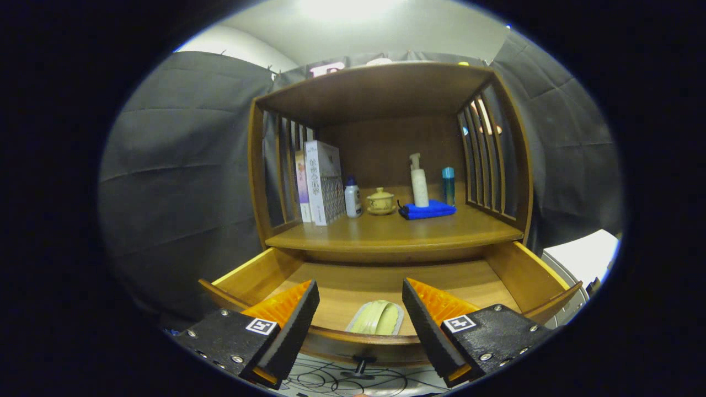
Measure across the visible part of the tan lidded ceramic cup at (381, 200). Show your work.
True span ≈ 8.4 cm
Opposite edges: (366, 200), (395, 200)
Span in pixels = 395 − 366 = 29 px
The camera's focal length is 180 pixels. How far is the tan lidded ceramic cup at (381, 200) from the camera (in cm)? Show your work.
Distance = focal length × true span ÷ span in pixels = 180 × 8.4 ÷ 29 = 52.1 cm
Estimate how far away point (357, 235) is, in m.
0.361
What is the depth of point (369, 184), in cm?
62.2
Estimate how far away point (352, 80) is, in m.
0.300
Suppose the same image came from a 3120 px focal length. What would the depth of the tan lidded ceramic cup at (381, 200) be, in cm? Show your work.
Distance = focal length × true span ÷ span in pixels = 3120 × 8.4 ÷ 29 = 903.7 cm
